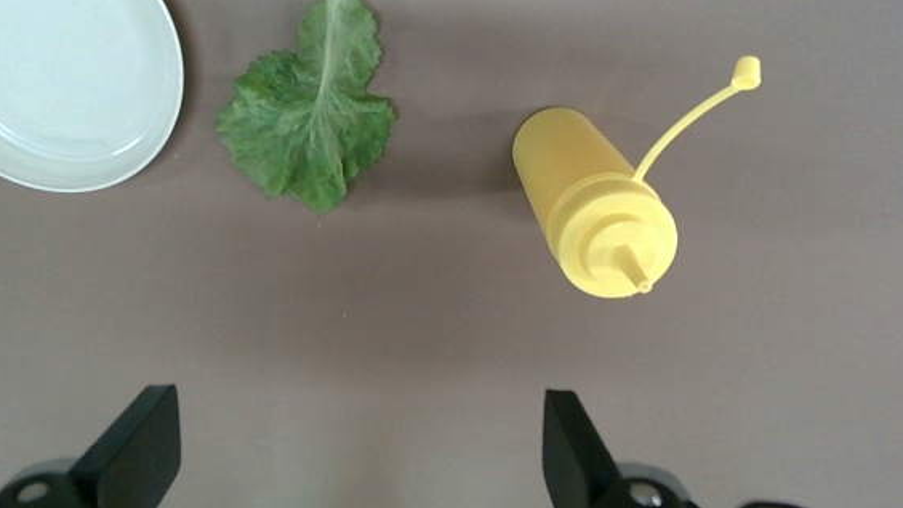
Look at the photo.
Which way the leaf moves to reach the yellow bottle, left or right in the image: right.
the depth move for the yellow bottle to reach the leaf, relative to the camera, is farther
